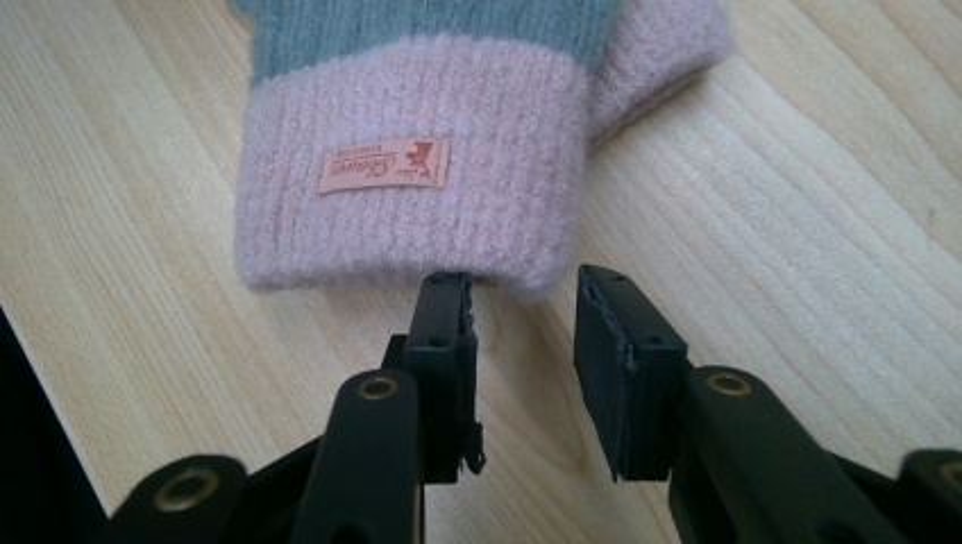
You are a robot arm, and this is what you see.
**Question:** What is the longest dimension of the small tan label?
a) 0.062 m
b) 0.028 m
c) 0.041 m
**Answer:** b

